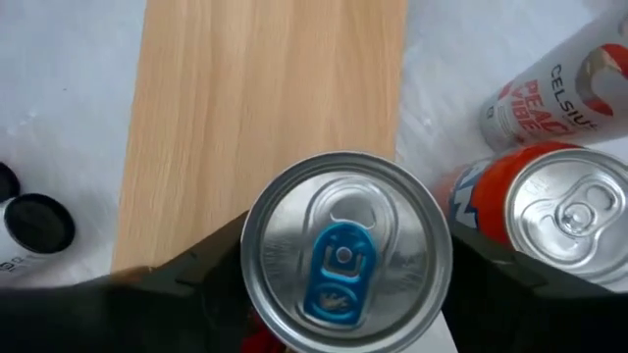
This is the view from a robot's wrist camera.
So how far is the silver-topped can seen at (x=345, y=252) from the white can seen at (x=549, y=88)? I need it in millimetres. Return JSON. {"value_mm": 145}
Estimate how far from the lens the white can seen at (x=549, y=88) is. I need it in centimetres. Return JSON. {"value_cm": 15}
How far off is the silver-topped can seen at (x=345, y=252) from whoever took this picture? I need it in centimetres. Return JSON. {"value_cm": 8}
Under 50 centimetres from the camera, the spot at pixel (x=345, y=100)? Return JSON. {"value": true}
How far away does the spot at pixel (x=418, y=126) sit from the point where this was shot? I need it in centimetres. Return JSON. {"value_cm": 25}
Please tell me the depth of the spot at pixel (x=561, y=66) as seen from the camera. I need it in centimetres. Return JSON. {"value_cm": 15}
